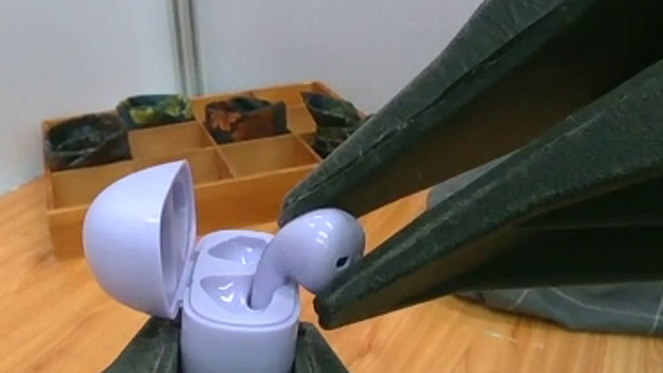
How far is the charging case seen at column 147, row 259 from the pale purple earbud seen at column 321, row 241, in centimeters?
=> 2.9 centimeters.
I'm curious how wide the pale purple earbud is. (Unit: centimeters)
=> 1.2 centimeters.
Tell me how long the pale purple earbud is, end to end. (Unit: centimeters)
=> 2.3 centimeters.
